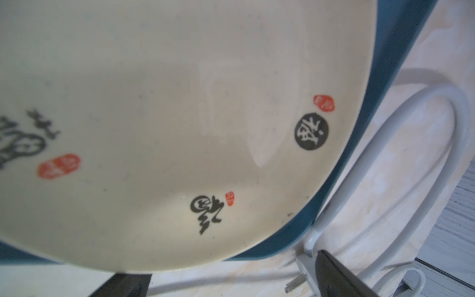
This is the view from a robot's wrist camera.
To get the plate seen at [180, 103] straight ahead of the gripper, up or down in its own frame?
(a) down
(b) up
b
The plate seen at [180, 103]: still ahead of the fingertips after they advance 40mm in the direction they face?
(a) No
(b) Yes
a
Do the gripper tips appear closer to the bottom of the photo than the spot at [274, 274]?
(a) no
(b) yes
a
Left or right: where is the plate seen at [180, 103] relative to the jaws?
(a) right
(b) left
b
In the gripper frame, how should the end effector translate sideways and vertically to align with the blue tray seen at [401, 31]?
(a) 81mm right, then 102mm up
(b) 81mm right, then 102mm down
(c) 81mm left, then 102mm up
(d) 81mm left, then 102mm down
a
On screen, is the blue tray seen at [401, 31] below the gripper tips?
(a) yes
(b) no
b
